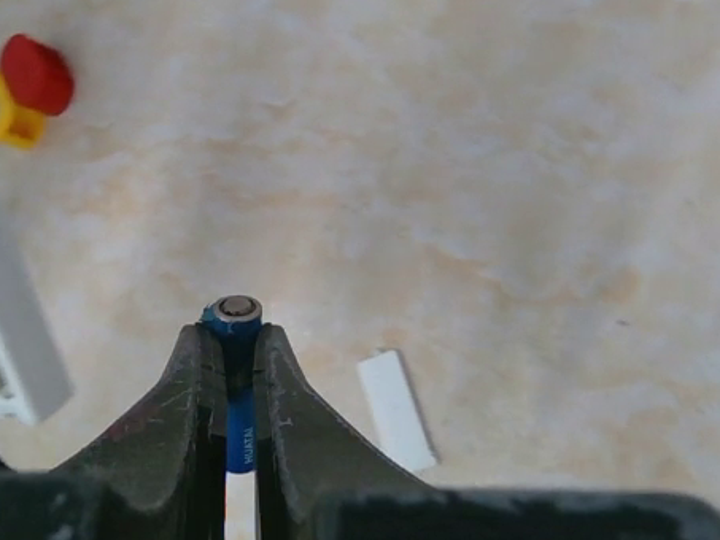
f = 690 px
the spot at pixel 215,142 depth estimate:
43 cm
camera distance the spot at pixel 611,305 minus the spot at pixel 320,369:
-5 cm
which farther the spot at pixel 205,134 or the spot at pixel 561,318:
the spot at pixel 205,134
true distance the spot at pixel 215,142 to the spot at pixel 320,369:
16 cm
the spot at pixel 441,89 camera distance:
38 cm
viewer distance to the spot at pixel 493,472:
35 cm
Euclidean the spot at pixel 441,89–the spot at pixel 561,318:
14 cm
